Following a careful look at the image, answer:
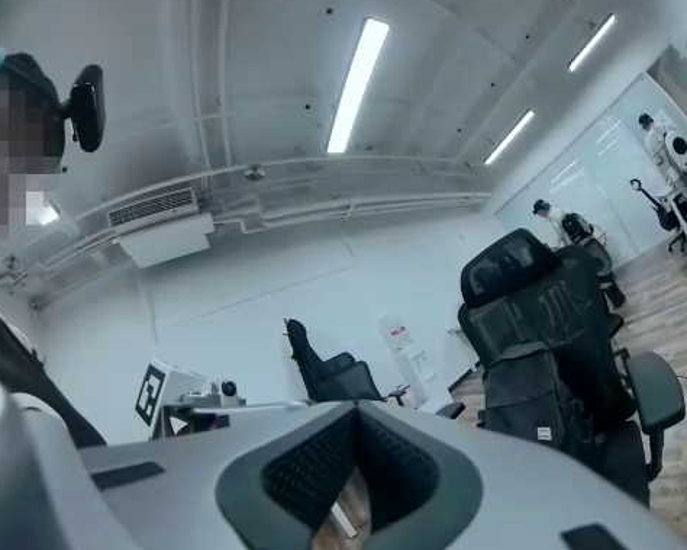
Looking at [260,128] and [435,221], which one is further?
[435,221]

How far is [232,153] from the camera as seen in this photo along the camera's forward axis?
2397mm

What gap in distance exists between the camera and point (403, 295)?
3.011 meters

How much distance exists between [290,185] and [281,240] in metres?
0.757

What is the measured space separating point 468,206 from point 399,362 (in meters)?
4.102

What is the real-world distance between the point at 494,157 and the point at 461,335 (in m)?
3.229

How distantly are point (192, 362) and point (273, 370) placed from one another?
898mm

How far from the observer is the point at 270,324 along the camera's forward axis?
2.412 meters

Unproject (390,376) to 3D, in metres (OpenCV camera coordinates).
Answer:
(0.552, 1.209, 2.404)

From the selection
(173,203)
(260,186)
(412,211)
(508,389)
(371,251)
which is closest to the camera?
(508,389)

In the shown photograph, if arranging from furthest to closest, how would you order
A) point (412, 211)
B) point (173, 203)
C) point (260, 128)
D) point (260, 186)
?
1. point (412, 211)
2. point (260, 186)
3. point (260, 128)
4. point (173, 203)

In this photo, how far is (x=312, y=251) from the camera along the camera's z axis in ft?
9.864

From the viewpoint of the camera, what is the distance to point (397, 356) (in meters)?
2.478

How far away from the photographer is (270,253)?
9.306ft

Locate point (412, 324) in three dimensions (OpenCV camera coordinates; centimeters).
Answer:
(92.9, 66.1, 281.9)

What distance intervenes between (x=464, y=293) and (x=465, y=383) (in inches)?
95.89

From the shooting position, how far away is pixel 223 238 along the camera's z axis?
276.5 centimetres

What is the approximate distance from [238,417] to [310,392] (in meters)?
2.041

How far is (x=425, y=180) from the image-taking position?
157.83 inches

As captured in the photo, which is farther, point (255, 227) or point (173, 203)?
point (255, 227)

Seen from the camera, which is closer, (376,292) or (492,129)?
(376,292)

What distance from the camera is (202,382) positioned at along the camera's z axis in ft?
0.667

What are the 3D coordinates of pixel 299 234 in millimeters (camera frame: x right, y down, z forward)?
(-623, -574, 3087)
